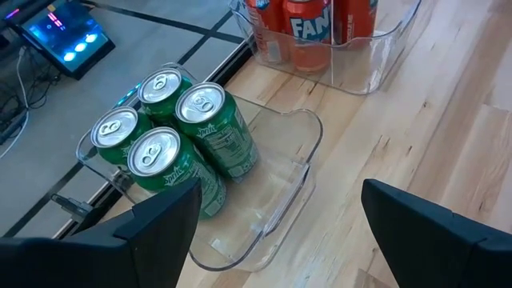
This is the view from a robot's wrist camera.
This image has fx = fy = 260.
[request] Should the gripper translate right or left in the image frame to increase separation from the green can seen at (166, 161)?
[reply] Right.
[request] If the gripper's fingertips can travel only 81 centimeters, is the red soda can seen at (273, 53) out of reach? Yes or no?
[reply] No.
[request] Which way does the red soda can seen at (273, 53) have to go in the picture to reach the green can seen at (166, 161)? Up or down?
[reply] Down.
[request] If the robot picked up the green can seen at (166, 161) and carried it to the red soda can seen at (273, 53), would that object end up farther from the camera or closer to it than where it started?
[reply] Farther.
